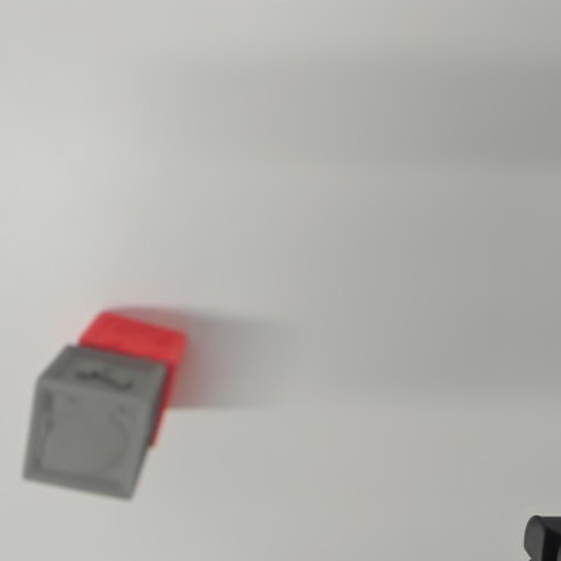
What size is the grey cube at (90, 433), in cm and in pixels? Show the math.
Physical span ≈ 7.2 cm
Edge pixels: (80, 487), (107, 353)
Span in pixels = √((107 - 80)² + (487 - 353)²) = 137 px
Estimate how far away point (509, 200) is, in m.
0.41
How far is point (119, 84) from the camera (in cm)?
39.6
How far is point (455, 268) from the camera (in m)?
0.42
